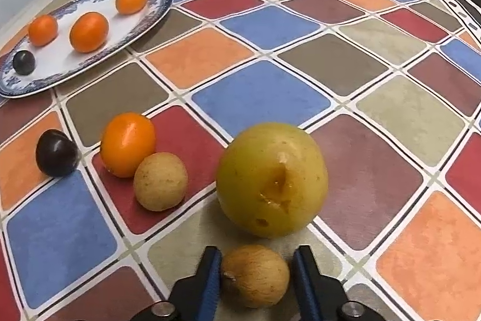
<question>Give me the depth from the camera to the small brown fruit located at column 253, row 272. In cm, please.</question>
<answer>10.2 centimetres, roughly.</answer>
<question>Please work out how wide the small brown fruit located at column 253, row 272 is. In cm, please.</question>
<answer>Roughly 2.5 centimetres.</answer>
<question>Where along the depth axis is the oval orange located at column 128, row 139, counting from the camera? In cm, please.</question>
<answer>Looks like 13.4 centimetres.</answer>
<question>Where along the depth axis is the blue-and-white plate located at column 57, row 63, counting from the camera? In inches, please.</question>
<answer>The blue-and-white plate located at column 57, row 63 sits about 8.6 inches away.</answer>
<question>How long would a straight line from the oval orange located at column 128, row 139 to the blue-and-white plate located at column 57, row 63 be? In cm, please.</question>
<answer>About 18.0 centimetres, straight-line.</answer>
